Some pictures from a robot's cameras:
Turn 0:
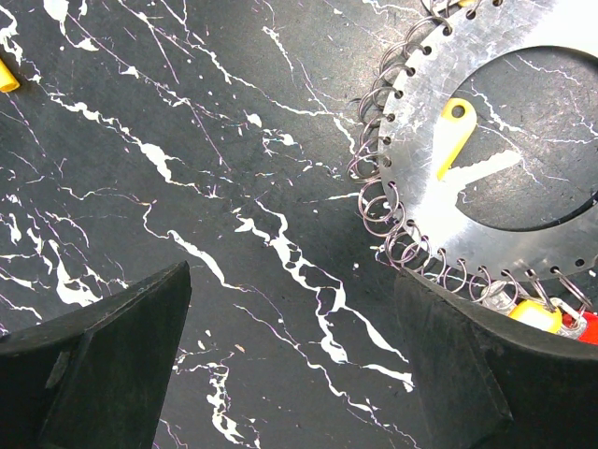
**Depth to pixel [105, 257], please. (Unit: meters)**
It's about 0.255m away.

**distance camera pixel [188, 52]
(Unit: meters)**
Roughly 0.208m from the viewpoint.

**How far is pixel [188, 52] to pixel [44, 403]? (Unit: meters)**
Around 0.195m, point to point.

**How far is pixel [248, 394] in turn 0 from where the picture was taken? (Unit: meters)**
Its depth is about 0.253m.

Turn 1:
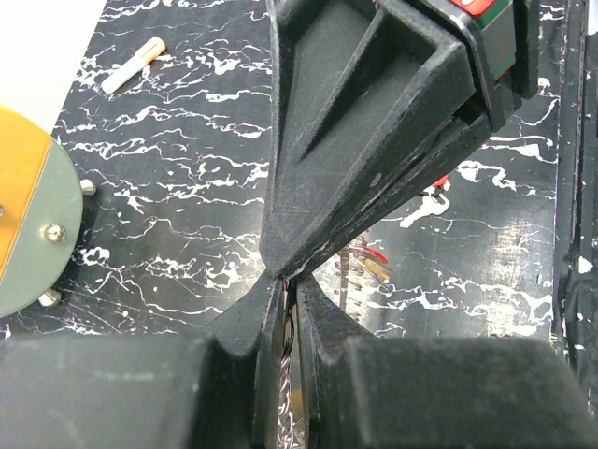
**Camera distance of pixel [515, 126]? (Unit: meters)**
Looks like 0.379m.

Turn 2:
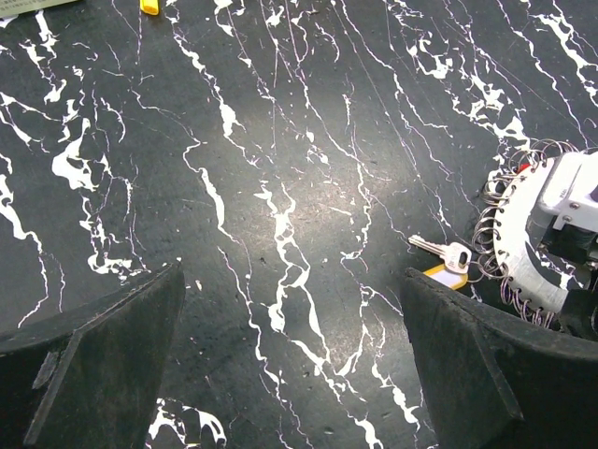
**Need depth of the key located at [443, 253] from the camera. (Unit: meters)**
Close to 0.294m.

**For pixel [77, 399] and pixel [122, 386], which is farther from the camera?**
Pixel [122, 386] lies farther out.

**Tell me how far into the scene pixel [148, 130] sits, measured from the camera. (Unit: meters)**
Somewhere near 0.289m.

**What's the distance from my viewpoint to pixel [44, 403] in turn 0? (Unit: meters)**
Close to 0.064m.

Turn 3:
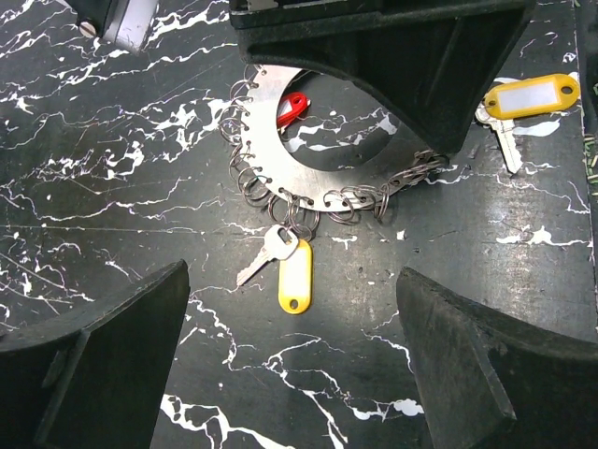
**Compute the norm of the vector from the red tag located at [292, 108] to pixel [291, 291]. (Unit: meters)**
Estimated: 0.130m.

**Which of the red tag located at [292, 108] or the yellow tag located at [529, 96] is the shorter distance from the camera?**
The yellow tag is the nearer one.

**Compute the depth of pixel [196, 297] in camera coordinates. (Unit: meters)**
Roughly 0.261m.

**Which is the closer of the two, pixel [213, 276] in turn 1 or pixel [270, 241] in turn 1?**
Pixel [270, 241] in turn 1 is the nearer one.

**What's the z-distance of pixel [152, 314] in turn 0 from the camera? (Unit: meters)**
That's 0.111m.

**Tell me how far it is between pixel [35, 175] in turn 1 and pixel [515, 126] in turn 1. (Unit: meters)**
Approximately 0.533m.

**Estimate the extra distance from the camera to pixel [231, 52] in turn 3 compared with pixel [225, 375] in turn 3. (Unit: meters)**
It's 0.062m deeper.

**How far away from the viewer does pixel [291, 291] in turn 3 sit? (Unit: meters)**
That's 0.235m.

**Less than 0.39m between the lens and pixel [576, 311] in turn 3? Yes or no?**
Yes

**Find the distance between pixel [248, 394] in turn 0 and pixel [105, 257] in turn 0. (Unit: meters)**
It comes to 0.138m.

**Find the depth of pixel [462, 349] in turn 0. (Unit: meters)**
Approximately 0.088m.

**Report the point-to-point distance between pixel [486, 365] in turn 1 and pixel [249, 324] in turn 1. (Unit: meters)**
About 0.061m, straight-line.

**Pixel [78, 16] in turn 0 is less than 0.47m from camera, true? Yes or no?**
Yes

